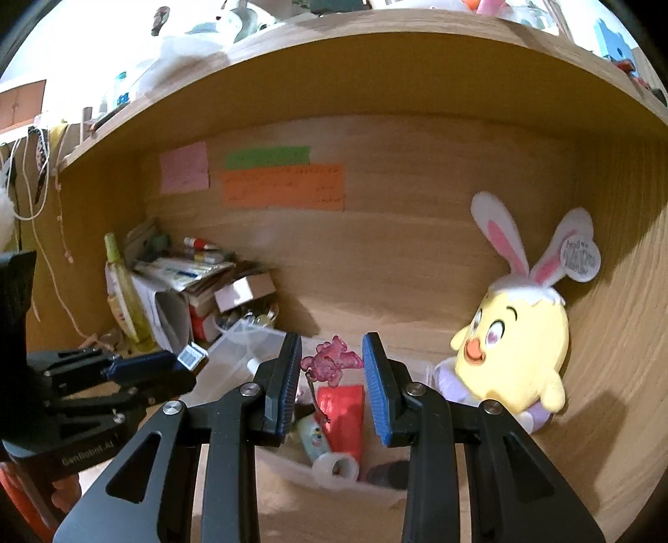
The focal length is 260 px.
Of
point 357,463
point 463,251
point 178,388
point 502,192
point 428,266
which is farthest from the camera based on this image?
point 428,266

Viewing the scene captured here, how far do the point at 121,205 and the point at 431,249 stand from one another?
0.604 metres

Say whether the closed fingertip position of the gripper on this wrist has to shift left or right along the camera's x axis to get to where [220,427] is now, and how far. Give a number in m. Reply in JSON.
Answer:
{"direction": "left", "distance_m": 0.032}

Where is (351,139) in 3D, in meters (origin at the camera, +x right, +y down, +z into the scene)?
(0.028, -0.177, 0.297)

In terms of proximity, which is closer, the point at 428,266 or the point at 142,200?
the point at 428,266

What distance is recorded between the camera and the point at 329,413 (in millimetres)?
264

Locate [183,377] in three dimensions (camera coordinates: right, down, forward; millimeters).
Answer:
(-96, 66, 141)

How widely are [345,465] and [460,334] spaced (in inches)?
9.68

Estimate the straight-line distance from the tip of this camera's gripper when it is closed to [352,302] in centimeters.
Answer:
27.1

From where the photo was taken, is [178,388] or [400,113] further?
[400,113]

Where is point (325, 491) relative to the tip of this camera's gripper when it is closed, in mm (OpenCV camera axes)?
(-5, 178, 62)

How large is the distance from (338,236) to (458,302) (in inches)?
7.79

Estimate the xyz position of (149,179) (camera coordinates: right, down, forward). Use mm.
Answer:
(-395, -214, 437)

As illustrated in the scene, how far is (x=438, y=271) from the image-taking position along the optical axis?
0.332m

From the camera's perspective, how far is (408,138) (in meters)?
0.274

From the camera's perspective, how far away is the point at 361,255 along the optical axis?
0.361 metres

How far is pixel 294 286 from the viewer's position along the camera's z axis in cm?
42.1

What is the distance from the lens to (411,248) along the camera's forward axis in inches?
13.12

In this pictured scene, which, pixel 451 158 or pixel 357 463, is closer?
pixel 357 463

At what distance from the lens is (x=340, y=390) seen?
28.7 centimetres

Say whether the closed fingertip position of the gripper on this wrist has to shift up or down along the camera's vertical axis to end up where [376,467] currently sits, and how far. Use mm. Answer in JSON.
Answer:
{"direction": "down", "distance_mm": 127}

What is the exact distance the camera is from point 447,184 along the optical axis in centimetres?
28.2

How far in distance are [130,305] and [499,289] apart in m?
0.535

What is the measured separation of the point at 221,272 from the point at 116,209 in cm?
31.4

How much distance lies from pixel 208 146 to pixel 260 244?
0.199 m

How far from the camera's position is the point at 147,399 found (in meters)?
0.111

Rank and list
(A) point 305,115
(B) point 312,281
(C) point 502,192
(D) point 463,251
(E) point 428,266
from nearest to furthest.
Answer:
(C) point 502,192, (A) point 305,115, (D) point 463,251, (E) point 428,266, (B) point 312,281
